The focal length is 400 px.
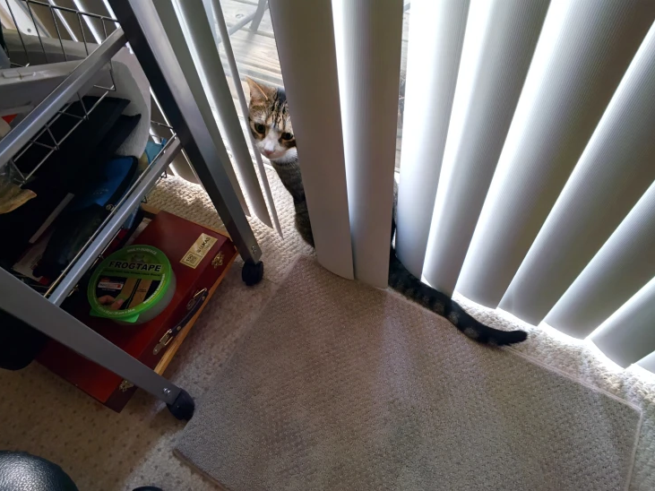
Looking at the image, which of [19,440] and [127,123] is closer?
[127,123]

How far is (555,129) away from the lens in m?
0.50

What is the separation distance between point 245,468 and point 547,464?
1.97ft

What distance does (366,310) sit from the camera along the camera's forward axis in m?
1.00

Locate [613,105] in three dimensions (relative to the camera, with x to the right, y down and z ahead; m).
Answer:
(0.33, -0.16, 0.47)

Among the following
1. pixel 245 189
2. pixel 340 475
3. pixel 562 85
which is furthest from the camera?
pixel 245 189

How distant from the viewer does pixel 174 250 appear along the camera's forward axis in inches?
37.8

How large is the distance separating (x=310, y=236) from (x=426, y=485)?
2.00 ft

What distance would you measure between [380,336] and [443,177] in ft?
1.41

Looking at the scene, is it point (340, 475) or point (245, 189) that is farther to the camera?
point (245, 189)

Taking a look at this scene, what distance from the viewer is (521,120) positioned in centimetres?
54

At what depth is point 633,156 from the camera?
0.49 metres

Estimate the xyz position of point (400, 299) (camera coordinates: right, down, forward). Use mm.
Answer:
(184, 136, 1014)

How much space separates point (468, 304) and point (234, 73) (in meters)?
0.74

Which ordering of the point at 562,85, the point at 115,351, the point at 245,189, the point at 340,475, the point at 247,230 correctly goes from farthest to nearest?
the point at 245,189
the point at 247,230
the point at 340,475
the point at 115,351
the point at 562,85

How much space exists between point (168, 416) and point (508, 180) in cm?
84

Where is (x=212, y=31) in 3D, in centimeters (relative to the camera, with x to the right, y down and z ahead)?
(-18, -34, 65)

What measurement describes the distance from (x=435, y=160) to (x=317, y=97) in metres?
0.21

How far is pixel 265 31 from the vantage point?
2.65ft

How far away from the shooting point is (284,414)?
88cm

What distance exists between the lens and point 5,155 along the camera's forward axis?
1.41ft

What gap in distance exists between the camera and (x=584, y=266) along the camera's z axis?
0.69 m
